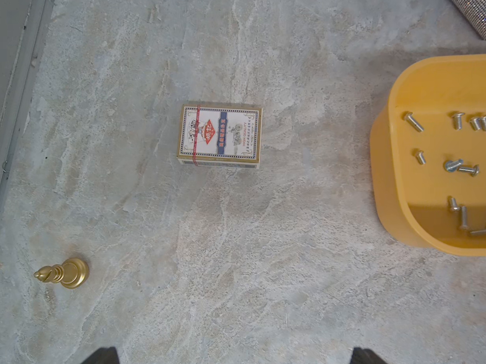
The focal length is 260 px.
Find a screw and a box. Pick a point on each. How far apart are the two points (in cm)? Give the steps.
Screw: pixel (409, 119), depth ≈ 28.1 cm
Box: pixel (220, 132), depth ≈ 27.6 cm
Offset in the image plane ≈ 20.2 cm
Depth offset = 28.1 − 27.6 = 0.5 cm
Total distance = √(offset in the image plane² + depth offset²) = √(20.2² + 0.5²) = 20.2 cm
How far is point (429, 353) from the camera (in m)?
0.248
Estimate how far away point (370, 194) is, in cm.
27.6
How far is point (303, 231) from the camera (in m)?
0.273
